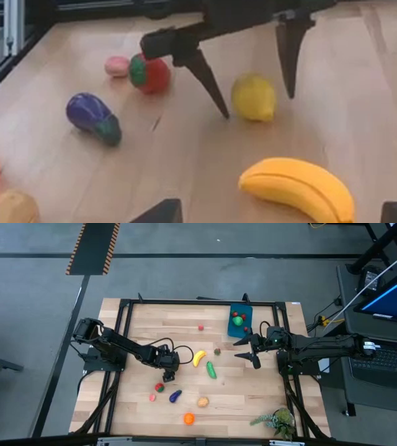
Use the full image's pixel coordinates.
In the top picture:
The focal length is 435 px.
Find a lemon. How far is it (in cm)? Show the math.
Location: (253, 95)
Edge pixels: (254, 72), (254, 121)
Size in pixels = 121 - 72 = 49 px
Actual size ≈ 4.6 cm
Depth = focal length × actual size / size in pixels = 435 × 4.6 / 49 = 40.8 cm
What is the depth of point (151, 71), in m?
0.47
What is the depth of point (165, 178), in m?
0.38
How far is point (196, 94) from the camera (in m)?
0.48
